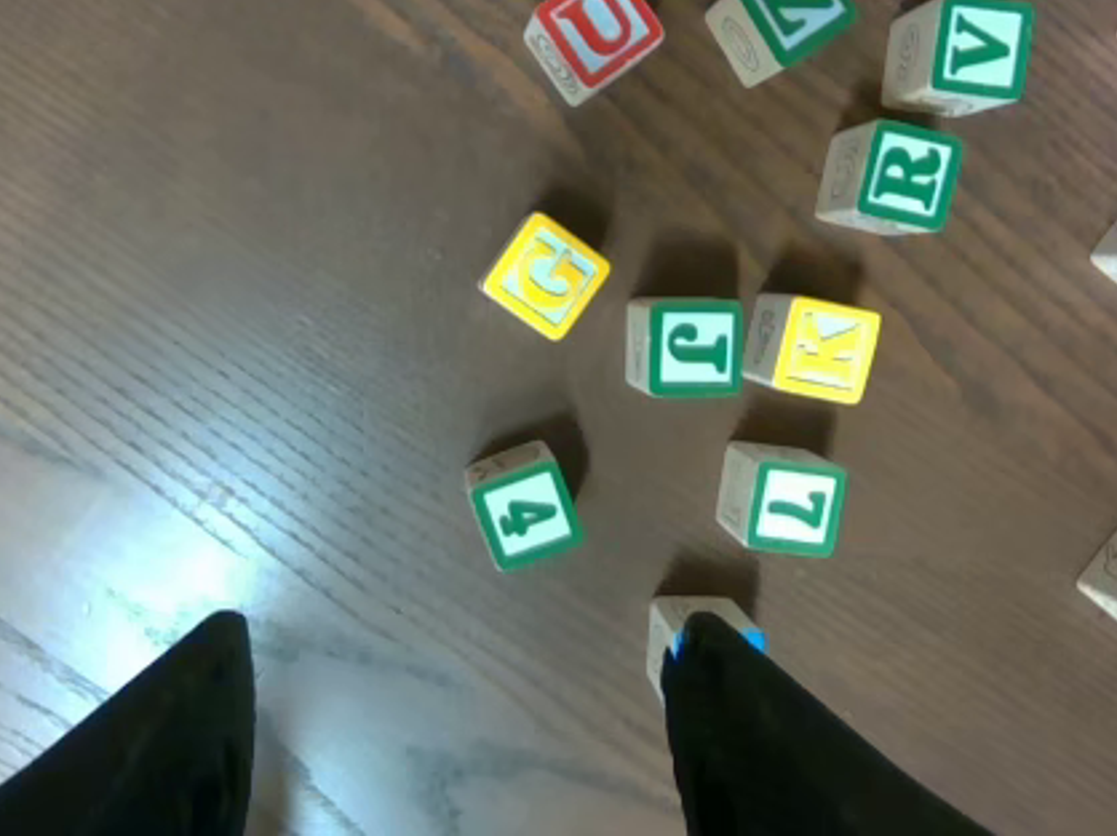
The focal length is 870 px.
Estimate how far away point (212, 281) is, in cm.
29.4
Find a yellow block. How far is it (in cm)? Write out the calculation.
Pixel: (546, 276)
Endpoints: (508, 249), (586, 305)
Size in pixels = sqrt((586 - 508)^2 + (305 - 249)^2) = 96 px
Actual size: about 3.0 cm
Distance from the camera = focal length * actual size / size in pixels = 870 * 3.0 / 96 = 27.2 cm
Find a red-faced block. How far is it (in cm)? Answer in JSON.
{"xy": [594, 30], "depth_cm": 26.1}
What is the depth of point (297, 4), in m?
0.29
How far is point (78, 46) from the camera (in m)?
0.28
